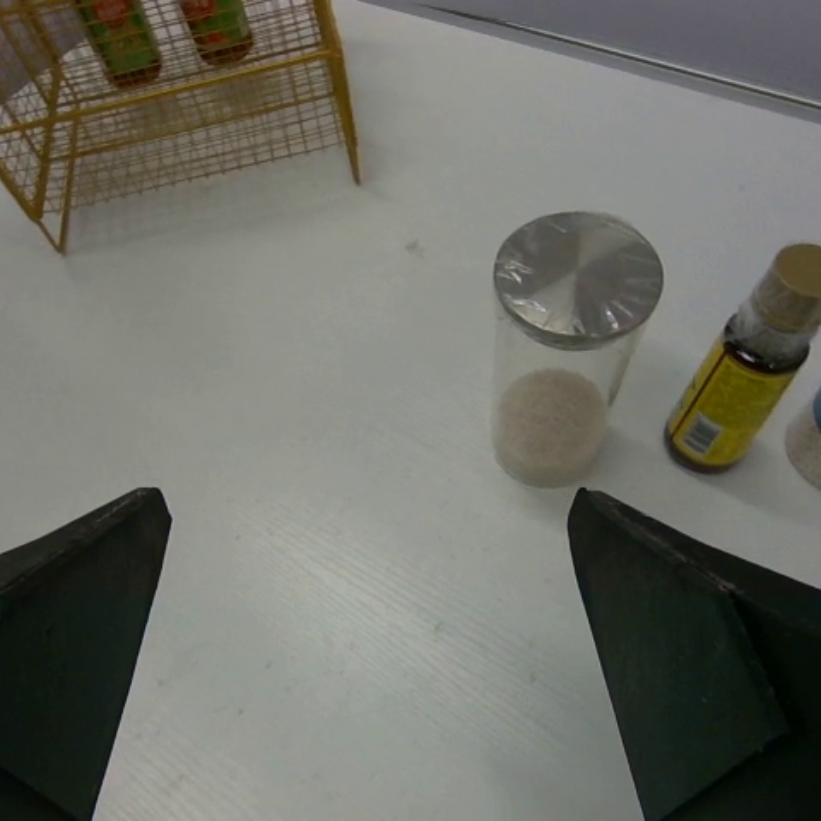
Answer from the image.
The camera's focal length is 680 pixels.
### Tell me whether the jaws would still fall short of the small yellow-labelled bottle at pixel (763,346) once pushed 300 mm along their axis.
No.

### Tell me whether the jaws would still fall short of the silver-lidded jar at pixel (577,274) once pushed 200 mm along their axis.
No.

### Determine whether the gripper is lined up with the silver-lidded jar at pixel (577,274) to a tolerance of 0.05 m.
No.

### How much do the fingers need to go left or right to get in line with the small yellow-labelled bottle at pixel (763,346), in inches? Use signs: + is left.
-6.8

